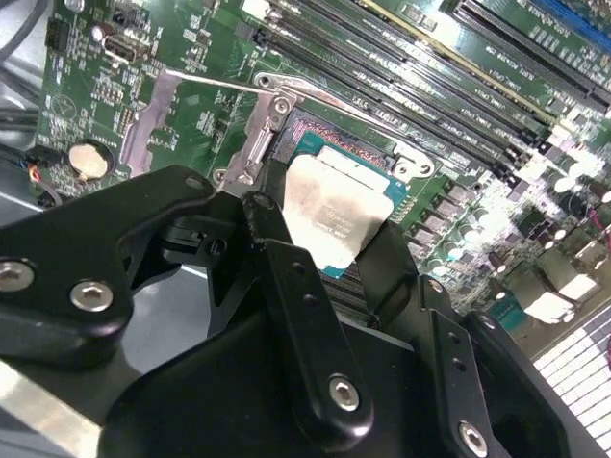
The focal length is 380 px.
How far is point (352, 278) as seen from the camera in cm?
24.2

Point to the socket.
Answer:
(329, 139)

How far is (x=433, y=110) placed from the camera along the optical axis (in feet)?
0.603

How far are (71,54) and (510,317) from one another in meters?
0.291

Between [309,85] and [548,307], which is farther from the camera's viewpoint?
[548,307]

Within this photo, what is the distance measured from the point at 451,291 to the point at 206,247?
0.628ft

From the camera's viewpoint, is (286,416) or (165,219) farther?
(165,219)

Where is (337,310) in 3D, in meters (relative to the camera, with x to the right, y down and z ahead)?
(0.021, 0.055, 0.258)

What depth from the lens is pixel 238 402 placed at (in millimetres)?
63

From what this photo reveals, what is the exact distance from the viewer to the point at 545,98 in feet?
0.595

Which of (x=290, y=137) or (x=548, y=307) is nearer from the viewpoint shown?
(x=290, y=137)

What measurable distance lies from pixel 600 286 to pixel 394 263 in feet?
0.490

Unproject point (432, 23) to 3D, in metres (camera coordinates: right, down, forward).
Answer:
(0.056, -0.090, 0.166)

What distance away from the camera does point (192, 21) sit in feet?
0.552

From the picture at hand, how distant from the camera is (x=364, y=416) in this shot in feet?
0.205

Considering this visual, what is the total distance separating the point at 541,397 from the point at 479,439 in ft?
0.114

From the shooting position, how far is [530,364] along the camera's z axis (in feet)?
0.343

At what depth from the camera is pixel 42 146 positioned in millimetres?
200

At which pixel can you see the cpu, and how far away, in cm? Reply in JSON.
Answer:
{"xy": [334, 216], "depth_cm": 15.1}
